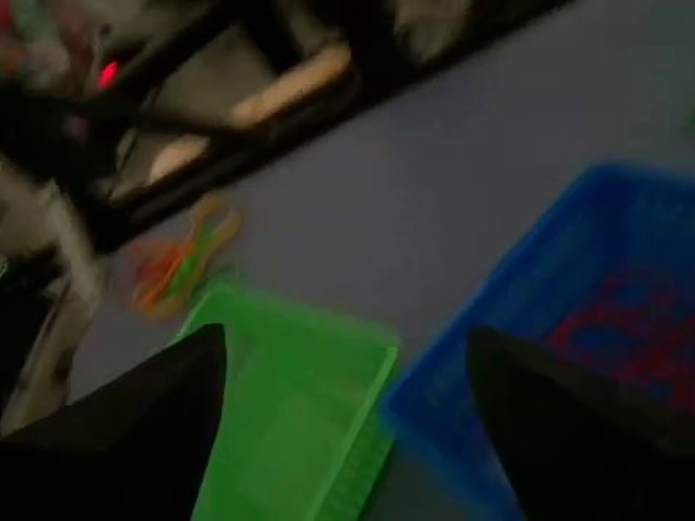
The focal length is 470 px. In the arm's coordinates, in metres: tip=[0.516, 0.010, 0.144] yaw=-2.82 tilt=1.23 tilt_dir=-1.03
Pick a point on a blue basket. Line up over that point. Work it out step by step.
Blue basket: at (605, 319)
Where the gripper would land: (477, 478)
Gap right in the image ≈ 0.067 m
Gap up in the image ≈ 0.074 m
Image right, in the arm's axes = (cos(yaw), sin(yaw)) = (cos(-2.82), sin(-2.82)) = (-0.949, -0.316)
Image up, in the arm's axes = (-sin(yaw), cos(yaw)) = (0.316, -0.949)
Move = gap right · image right + gap up · image up = 0.067 · (-0.949, -0.316) + 0.074 · (0.316, -0.949) = (-0.040, -0.091) m
Goal = tip + move = (0.516, 0.010) + (-0.040, -0.091) = (0.476, -0.081) m
Distance to move = √((-0.040)² + (-0.091)²) = 0.099 m
Lined up before the move (within 0.02 m)? 0.099 ≥ 0.02, so no
